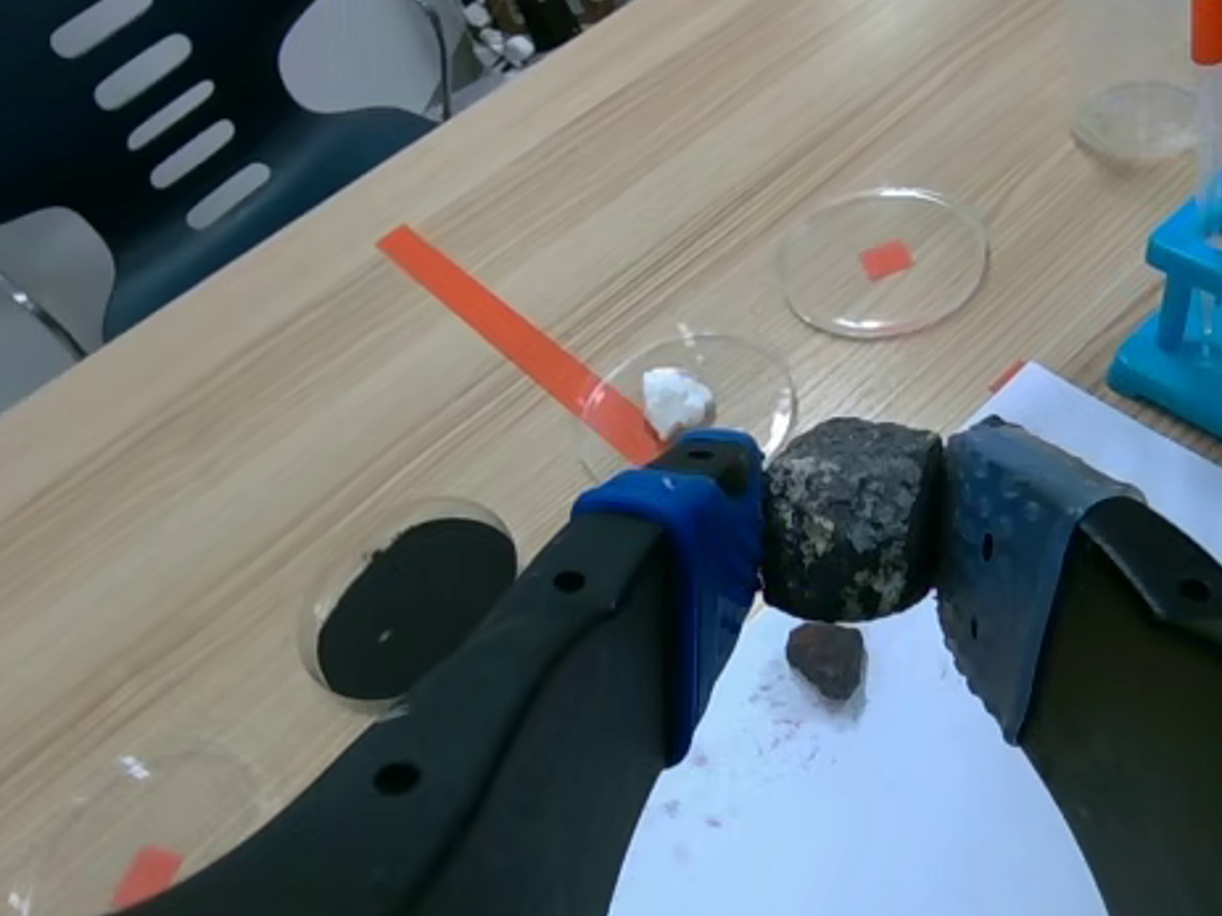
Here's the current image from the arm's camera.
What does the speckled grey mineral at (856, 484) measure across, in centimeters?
about 2.2 centimeters

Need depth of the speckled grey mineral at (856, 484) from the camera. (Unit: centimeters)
about 13.6 centimeters

